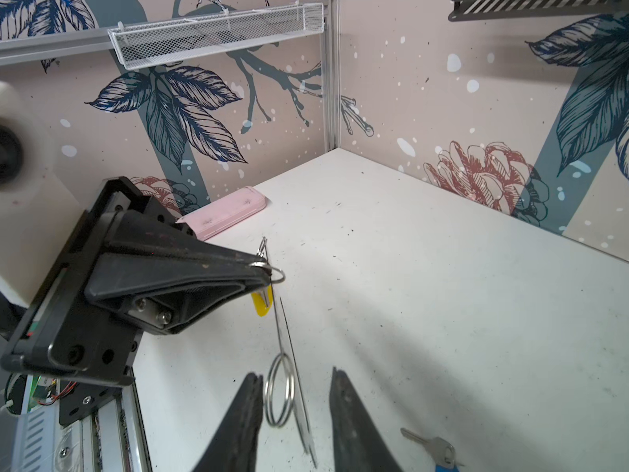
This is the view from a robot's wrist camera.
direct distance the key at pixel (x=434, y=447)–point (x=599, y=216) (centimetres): 48.7
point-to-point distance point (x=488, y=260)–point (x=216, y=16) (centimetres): 70.1
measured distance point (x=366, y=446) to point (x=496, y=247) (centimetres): 54.7
